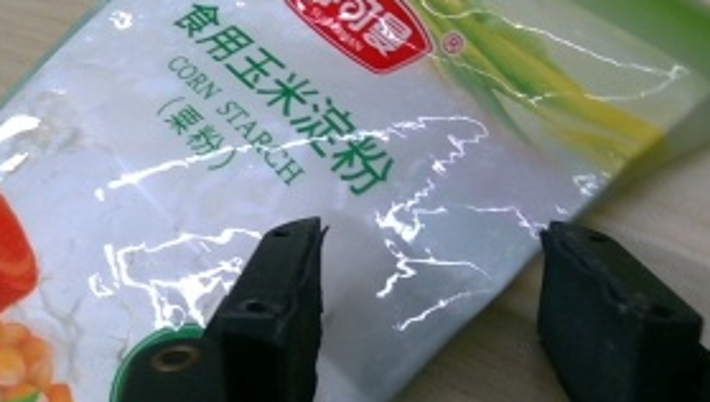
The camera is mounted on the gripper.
estimated depth of the spot at pixel <235, 393>: 7 centimetres
farthest of the spot at pixel <125, 352> and the spot at pixel <245, 324>: The spot at pixel <125, 352>
measured depth of the spot at pixel <690, 268>: 11 centimetres
distance from camera to the spot at pixel <367, 380>: 9 centimetres
distance from the spot at pixel <125, 352> to the spot at pixel <245, 324>: 4 centimetres
range the spot at pixel <235, 393> to the spot at pixel <690, 268>: 9 centimetres
distance camera to the spot at pixel <550, 120>: 12 centimetres
the spot at pixel <44, 204> distance from lens: 11 centimetres
